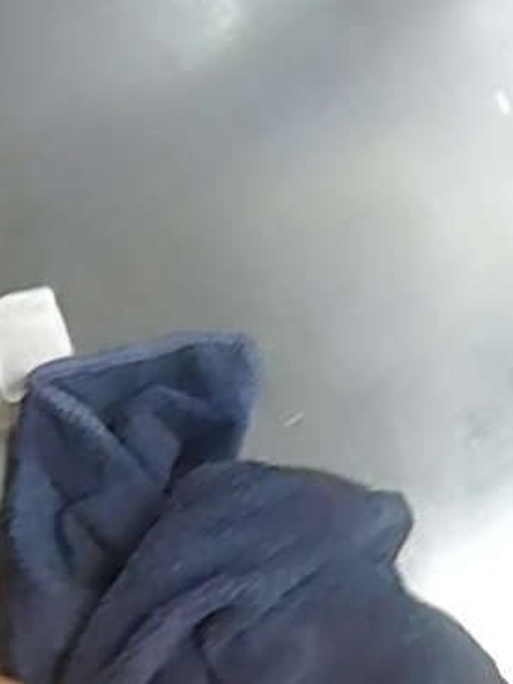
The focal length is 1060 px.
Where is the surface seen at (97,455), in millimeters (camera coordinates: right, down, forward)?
(-50, 34, 342)

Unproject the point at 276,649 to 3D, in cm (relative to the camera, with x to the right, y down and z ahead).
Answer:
(0.6, 8.1, 29.7)

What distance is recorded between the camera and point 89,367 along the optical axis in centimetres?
36.8

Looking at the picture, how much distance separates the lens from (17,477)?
34.6 cm

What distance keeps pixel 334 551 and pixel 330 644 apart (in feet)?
0.080

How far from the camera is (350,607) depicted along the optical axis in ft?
0.972

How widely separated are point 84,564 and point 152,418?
0.167ft

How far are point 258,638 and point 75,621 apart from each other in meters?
0.052

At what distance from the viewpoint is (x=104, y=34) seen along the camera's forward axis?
59.7 centimetres

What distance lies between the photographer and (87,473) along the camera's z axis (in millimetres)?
344

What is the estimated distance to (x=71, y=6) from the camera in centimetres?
58.2

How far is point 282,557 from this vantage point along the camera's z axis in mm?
292

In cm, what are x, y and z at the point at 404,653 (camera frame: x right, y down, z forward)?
(4.0, 8.2, 29.4)

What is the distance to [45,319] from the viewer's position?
0.378 m

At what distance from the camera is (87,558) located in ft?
1.085
